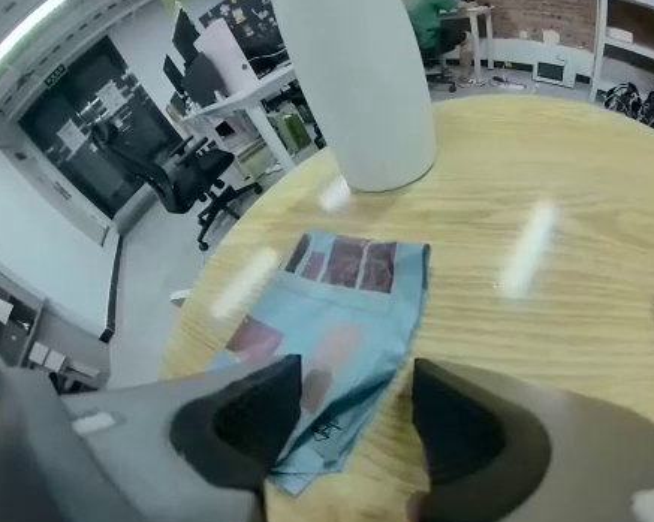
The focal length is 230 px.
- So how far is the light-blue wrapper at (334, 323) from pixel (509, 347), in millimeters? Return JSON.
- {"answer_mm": 94}
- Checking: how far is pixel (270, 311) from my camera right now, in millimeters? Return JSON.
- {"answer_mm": 156}
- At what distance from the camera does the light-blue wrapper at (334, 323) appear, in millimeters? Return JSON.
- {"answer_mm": 127}
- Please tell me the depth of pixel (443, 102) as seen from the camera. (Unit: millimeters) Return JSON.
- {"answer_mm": 225}
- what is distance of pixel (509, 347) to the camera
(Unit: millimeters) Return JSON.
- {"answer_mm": 86}
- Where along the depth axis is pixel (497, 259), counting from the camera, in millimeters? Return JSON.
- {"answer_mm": 111}
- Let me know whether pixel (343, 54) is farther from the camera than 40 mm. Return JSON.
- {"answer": true}
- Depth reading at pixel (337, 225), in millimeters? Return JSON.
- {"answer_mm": 184}
